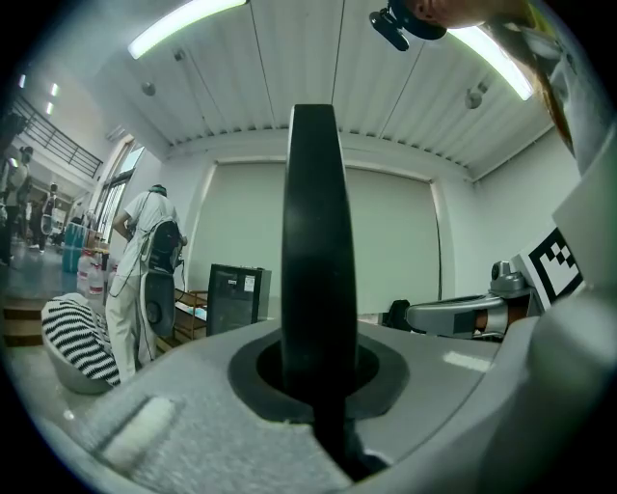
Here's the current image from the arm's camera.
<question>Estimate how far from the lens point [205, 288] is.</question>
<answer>About 1.616 m from the camera.</answer>
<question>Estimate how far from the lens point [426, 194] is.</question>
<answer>About 1.935 m from the camera.</answer>
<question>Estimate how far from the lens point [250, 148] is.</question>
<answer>About 1.816 m from the camera.</answer>
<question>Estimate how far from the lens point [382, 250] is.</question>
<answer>About 1.747 m from the camera.</answer>
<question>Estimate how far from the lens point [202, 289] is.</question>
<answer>About 1.612 m from the camera.</answer>
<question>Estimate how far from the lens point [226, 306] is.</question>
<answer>About 0.893 m from the camera.</answer>
